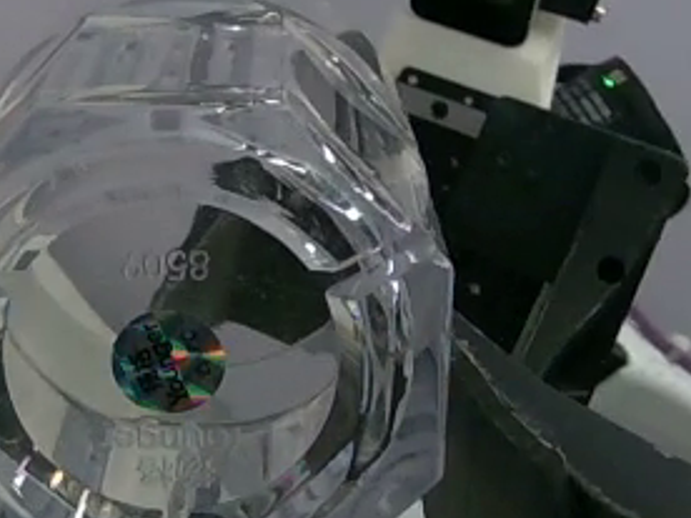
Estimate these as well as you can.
<question>The spot at pixel column 644, row 459 and the spot at pixel column 461, row 36: which is further from the camera?</question>
<answer>spot at pixel column 461, row 36</answer>
<question>Taking depth into account, what's the distance between the spot at pixel column 461, row 36 and the spot at pixel column 672, row 76 (millimetres)? Digits only.</question>
<answer>484</answer>
<question>From where this photo was taken, how far away is the spot at pixel column 369, row 396 (millimetres)? Digits only.</question>
<answer>114</answer>
<question>What's the camera's distance to the spot at pixel column 264, row 336 (millimetres)? Digits only.</question>
<answer>111</answer>
<question>Depth reading at the spot at pixel column 672, row 76 (millimetres)? Digits only.</question>
<answer>757</answer>
<question>How much distance lies between the spot at pixel column 264, row 336 and the spot at pixel column 577, row 271, point to point (millimetres)? Digits only.</question>
<answer>188</answer>
<question>please estimate depth for the spot at pixel column 226, row 389
Give it in millimetres. Digits only.</question>
<answer>113</answer>
